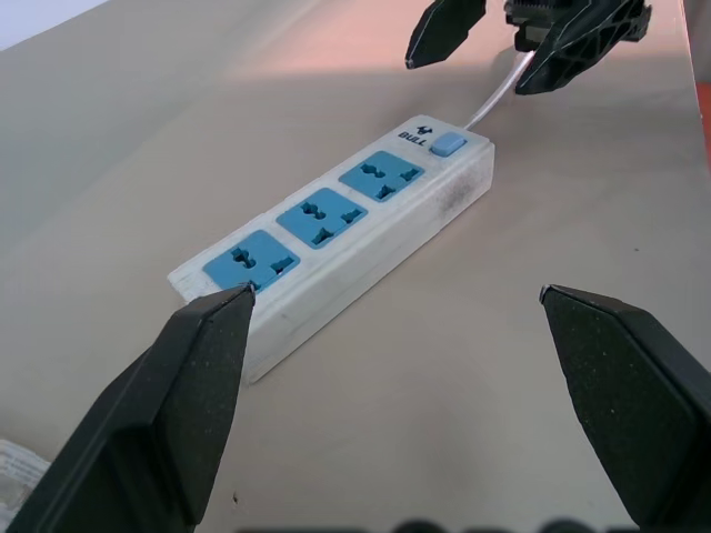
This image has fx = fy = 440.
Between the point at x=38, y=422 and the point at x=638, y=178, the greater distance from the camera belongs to the point at x=638, y=178.
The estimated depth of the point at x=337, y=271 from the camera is 189 millimetres.
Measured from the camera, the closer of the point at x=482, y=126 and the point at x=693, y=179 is the point at x=693, y=179.
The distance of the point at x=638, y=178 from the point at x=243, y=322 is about 239 millimetres.
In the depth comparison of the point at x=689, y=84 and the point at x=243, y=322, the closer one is the point at x=243, y=322.
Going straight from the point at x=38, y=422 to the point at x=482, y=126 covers 287 millimetres.
